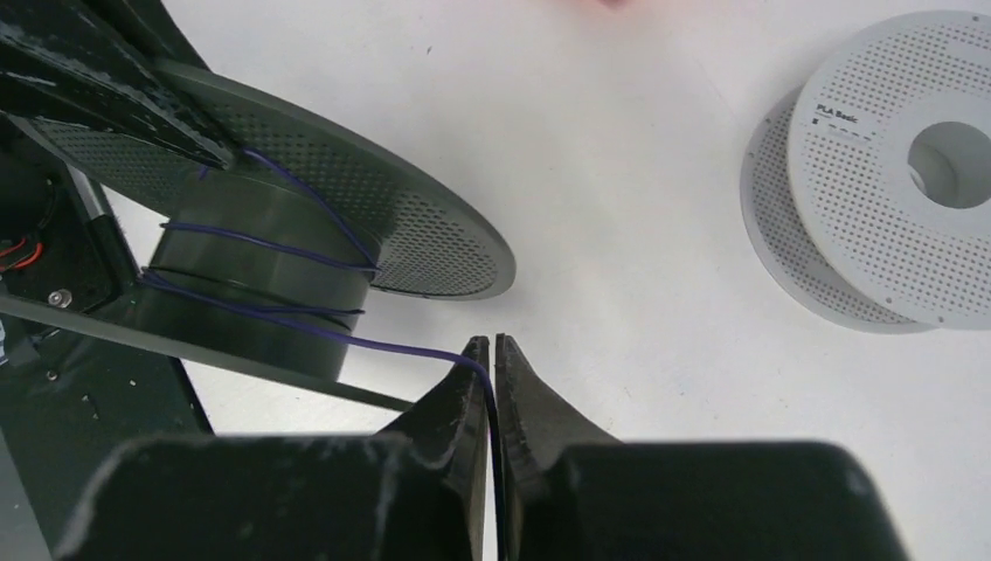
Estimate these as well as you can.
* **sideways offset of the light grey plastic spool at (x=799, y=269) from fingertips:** 21.7 centimeters right
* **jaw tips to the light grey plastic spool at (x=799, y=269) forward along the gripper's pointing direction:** 15.3 centimeters
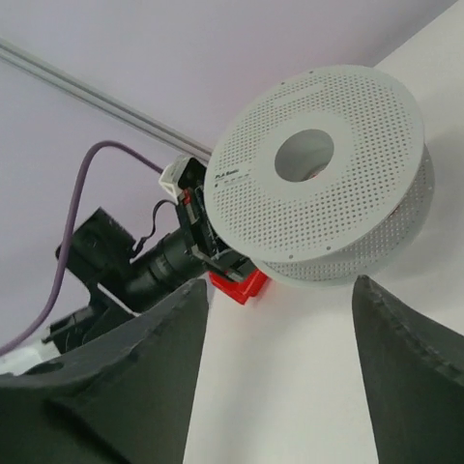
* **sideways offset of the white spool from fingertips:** 3.1 centimeters right
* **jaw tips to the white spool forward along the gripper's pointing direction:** 14.8 centimeters
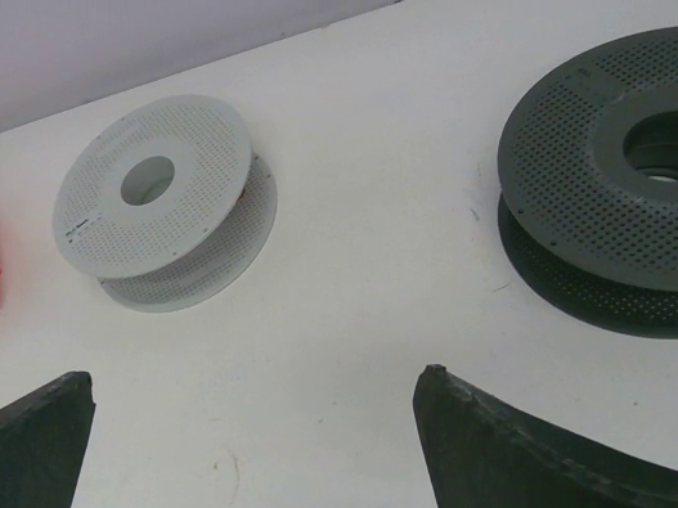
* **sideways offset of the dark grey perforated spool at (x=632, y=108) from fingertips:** 23.8 centimeters right
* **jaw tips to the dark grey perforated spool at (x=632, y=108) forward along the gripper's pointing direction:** 23.9 centimeters
